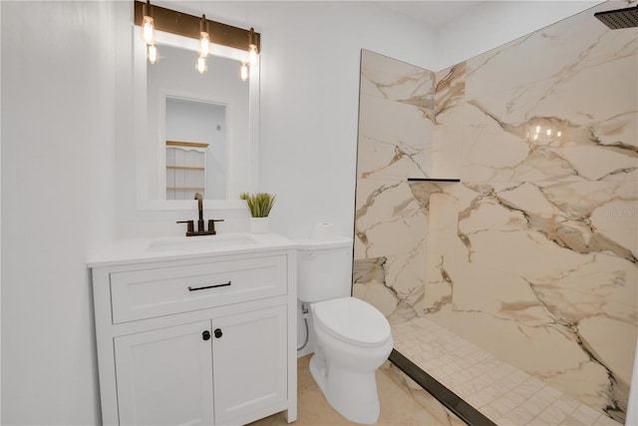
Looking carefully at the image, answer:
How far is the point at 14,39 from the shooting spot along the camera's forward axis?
546 millimetres

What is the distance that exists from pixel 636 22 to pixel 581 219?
3.11 feet

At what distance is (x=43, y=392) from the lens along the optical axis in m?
0.64

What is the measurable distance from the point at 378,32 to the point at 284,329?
2112 mm

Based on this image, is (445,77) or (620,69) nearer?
(620,69)

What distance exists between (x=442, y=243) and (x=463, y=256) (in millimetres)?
209

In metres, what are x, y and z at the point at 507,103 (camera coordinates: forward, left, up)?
(1.91, -1.27, 0.74)

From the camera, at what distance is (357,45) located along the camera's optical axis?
2.01 metres

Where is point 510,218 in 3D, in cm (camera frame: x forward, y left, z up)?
(191, -129, -4)

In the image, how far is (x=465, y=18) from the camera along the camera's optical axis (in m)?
2.16

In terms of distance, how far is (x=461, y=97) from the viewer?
2.20 metres

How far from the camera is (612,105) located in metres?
1.47

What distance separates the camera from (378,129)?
6.98 feet

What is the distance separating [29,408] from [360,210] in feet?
6.00

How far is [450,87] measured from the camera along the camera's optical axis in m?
2.29

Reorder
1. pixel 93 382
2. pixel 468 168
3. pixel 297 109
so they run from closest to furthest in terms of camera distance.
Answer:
pixel 93 382 < pixel 297 109 < pixel 468 168

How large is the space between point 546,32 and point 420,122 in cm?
89

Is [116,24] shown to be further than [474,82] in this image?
No

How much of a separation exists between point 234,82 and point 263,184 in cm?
61

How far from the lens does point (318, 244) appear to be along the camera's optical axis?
173cm

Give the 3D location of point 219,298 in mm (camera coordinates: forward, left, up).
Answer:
(1210, 423, -366)

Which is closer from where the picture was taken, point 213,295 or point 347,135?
point 213,295

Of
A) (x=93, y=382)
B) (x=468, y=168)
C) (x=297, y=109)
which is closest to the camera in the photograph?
(x=93, y=382)
